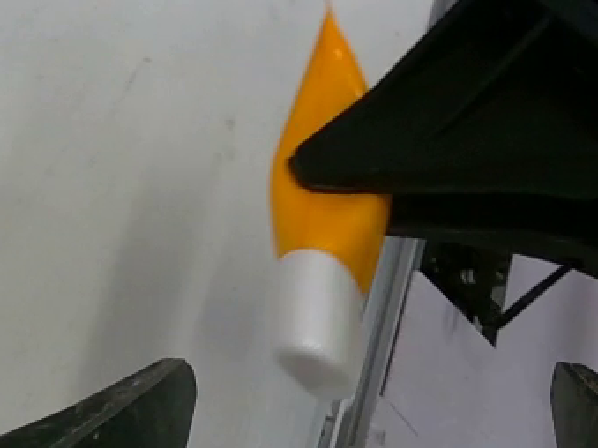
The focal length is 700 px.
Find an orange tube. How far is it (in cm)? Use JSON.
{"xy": [327, 235], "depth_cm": 17.7}
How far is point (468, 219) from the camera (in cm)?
19.9
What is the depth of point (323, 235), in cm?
17.6
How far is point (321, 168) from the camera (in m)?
0.185
